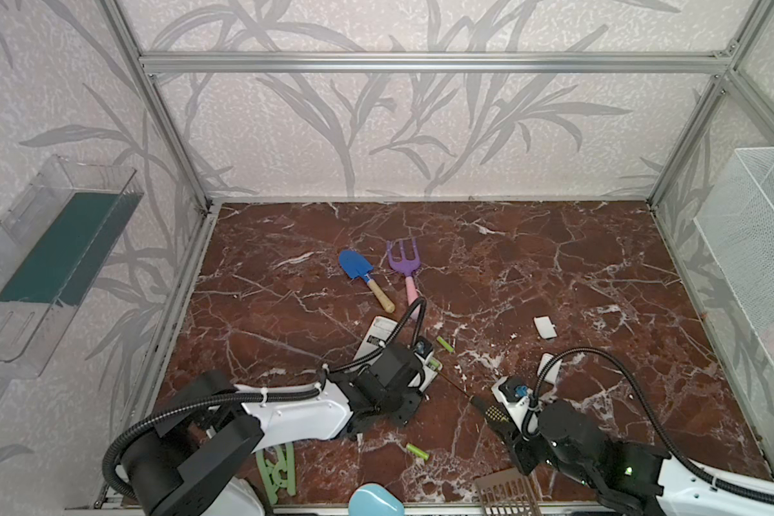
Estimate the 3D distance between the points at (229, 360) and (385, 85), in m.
0.667
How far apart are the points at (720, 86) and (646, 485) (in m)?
0.830
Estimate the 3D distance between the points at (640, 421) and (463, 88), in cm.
75.9
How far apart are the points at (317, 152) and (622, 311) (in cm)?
79.9
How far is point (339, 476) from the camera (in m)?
0.825
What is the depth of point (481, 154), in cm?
119.3
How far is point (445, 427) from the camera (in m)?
0.880
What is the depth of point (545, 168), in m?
1.228
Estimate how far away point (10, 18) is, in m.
0.686
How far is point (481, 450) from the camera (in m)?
0.851
